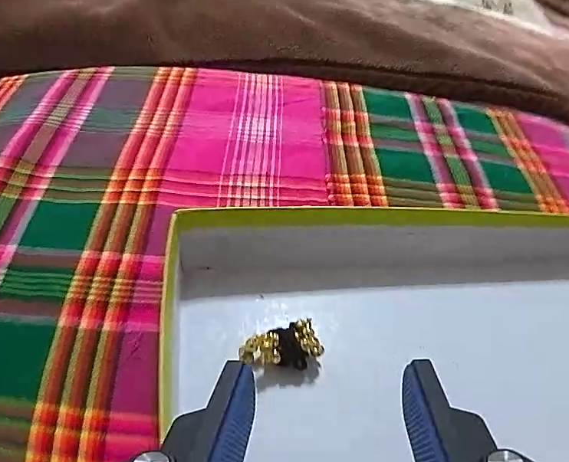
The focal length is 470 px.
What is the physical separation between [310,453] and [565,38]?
105.5 centimetres

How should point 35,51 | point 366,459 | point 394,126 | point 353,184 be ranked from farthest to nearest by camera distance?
point 35,51 → point 394,126 → point 353,184 → point 366,459

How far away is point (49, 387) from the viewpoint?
16.3cm

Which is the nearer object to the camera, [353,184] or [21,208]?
[21,208]

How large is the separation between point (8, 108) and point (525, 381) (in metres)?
0.36

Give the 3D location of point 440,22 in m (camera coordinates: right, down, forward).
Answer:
(0.260, -0.363, 0.723)

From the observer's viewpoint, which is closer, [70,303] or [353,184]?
[70,303]

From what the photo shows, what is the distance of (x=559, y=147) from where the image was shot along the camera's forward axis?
0.35 meters

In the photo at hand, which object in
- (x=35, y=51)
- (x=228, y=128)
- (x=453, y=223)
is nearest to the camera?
(x=453, y=223)

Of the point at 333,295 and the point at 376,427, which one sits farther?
the point at 333,295

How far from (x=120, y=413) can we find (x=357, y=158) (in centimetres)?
20.4

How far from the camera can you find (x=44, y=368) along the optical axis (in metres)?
0.17

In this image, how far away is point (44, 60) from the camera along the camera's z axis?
55.2cm

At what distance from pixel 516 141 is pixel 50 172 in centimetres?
33.8

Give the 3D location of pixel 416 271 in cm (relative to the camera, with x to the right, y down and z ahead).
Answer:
(6.5, 2.0, 22.5)

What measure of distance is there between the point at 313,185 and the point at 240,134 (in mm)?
64

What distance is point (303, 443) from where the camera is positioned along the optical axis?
0.16 m

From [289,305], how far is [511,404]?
0.11 m

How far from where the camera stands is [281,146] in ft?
0.95

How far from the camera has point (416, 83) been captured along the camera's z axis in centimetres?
63.1

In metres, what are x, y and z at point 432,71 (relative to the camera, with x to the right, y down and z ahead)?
(0.208, -0.233, 0.629)

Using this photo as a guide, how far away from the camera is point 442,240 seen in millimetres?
222

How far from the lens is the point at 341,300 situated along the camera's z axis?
20.9 cm
